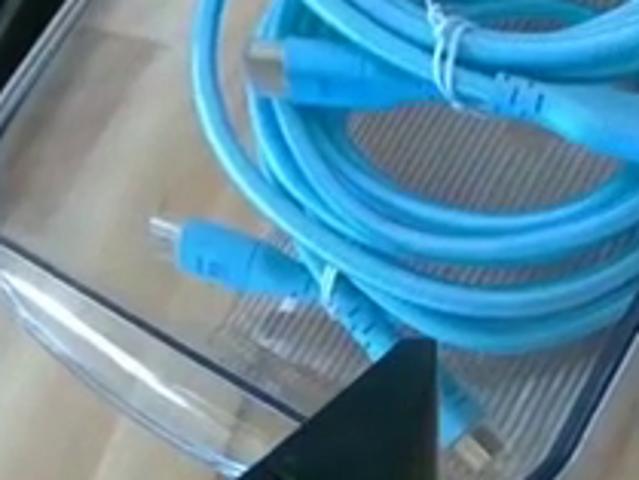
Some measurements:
(1) Check whether the distance from the camera to the spot at pixel (108,233) exceeds 20 centimeters. Return JSON.
Solution: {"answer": true}
(2) Let me know the depth of the spot at pixel (334,432). In centimeters, please. Return JSON.
Solution: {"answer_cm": 8.4}
(3) What is the distance between the camera and the spot at pixel (509,1) (centimeters)? Return JSON.
Solution: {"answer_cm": 30.0}
(4) the depth at the spot at pixel (38,255) (centimeters)? Return JSON.
Solution: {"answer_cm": 34.7}
